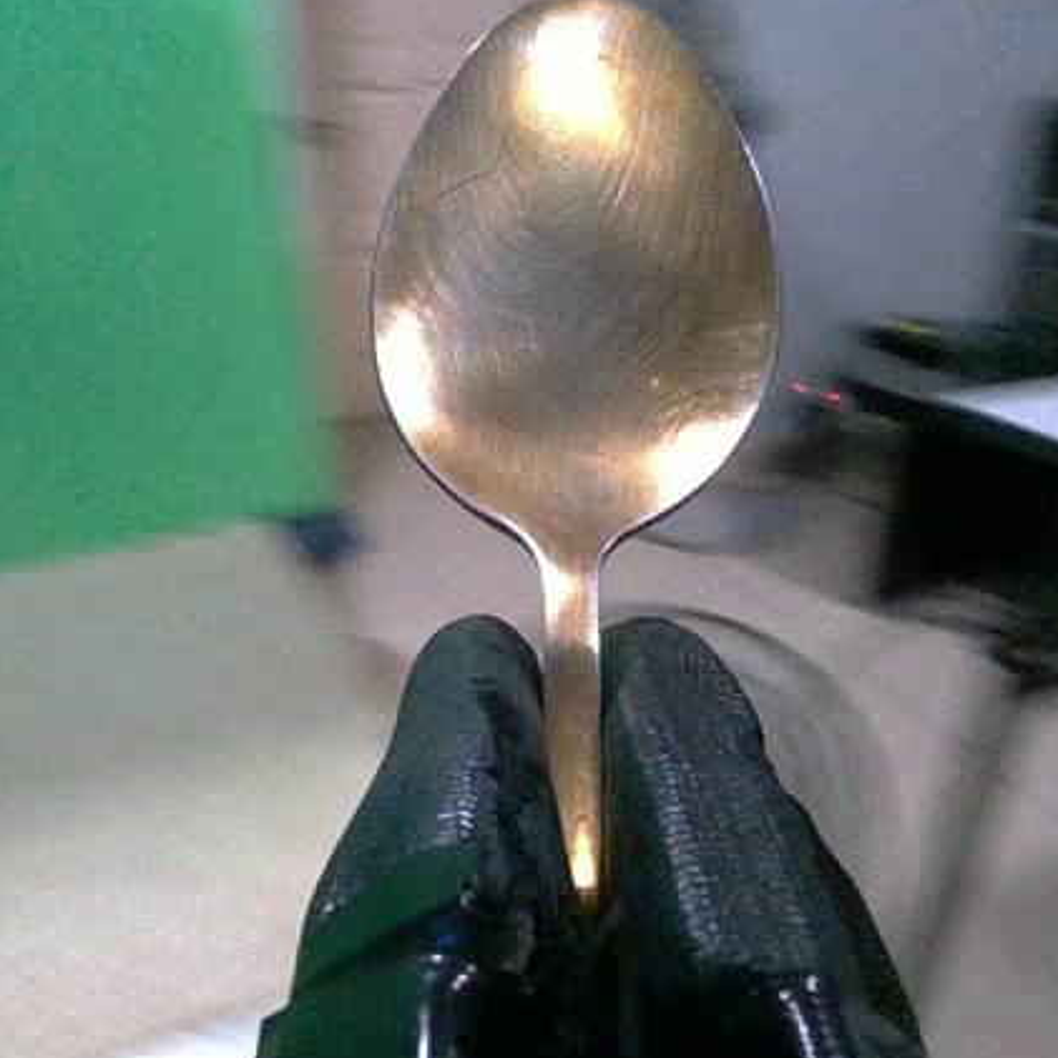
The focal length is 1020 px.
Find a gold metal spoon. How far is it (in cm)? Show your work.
Position in the image: (576, 265)
Edges: (377, 376), (703, 485)
Apparent size = √((703 - 377)² + (485 - 376)²) = 344 px
Real size ≈ 4.0 cm
Distance from the camera = focal length · real size / apparent size = 1020 · 4.0 / 344 = 11.9 cm
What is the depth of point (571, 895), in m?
0.072
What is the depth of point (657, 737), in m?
0.073
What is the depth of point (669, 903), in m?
0.062
